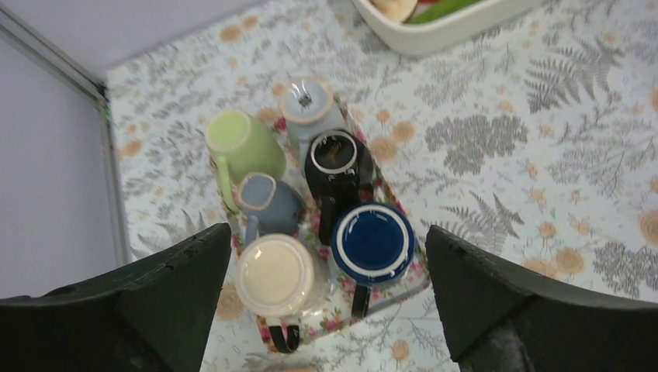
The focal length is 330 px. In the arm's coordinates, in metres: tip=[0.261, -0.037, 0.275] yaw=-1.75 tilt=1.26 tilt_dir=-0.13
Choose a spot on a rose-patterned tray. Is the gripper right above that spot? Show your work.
Rose-patterned tray: at (327, 321)
Where the gripper would land: (358, 280)
Gap right in the picture ~ -0.044 m
Gap up in the picture ~ -0.036 m
Picture right, in the arm's axes = (cos(yaw), sin(yaw)) = (cos(-1.75), sin(-1.75)) = (-0.178, -0.984)
Picture up, in the arm's axes = (-sin(yaw), cos(yaw)) = (0.984, -0.178)
Move = gap right * picture right + gap up * picture up = -0.044 * (-0.178, -0.984) + (-0.036) * (0.984, -0.178) = (-0.028, 0.050) m
Goal = tip + move = (0.261, -0.037) + (-0.028, 0.050) = (0.233, 0.013) m
Distance to move = sqrt((-0.028)**2 + 0.050**2) = 0.057 m
Lined up (within 0.02 m)? 0.057 >= 0.02, so no
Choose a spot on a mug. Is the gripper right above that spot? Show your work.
Mug: at (245, 150)
Where the gripper would land: (358, 280)
Gap right in the picture ~ -0.125 m
Gap up in the picture ~ 0.145 m
Picture right, in the arm's axes = (cos(yaw), sin(yaw)) = (cos(-1.75), sin(-1.75)) = (-0.178, -0.984)
Picture up, in the arm's axes = (-sin(yaw), cos(yaw)) = (0.984, -0.178)
Move = gap right * picture right + gap up * picture up = -0.125 * (-0.178, -0.984) + 0.145 * (0.984, -0.178) = (0.165, 0.097) m
Goal = tip + move = (0.261, -0.037) + (0.165, 0.097) = (0.426, 0.060) m
Distance to move = sqrt(0.165**2 + 0.097**2) = 0.191 m
Lined up (within 0.02 m)? 0.191 >= 0.02, so no
